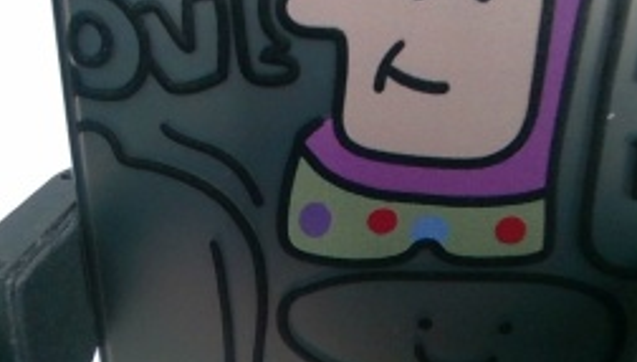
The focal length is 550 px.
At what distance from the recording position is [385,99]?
5.9cm

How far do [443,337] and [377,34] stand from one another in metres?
0.039

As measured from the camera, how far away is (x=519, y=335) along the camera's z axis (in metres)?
0.070

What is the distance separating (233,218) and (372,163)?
18 millimetres

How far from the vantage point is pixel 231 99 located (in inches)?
2.35

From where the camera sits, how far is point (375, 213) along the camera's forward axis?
0.064m

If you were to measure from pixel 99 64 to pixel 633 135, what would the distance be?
5.8 centimetres

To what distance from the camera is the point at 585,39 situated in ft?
0.184

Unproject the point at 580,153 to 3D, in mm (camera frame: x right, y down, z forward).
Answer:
(28, -3, 60)

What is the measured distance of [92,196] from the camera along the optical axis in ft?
0.217

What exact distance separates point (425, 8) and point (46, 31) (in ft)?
0.675

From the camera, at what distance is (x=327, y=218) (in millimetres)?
65

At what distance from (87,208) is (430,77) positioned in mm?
44

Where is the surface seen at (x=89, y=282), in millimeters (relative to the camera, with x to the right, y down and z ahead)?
(-31, 14, 73)

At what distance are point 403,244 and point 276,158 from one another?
0.059ft

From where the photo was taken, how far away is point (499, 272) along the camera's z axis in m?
0.066

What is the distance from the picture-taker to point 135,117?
61 mm

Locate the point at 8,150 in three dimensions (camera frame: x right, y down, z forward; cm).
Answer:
(-11.2, -1.1, 19.2)
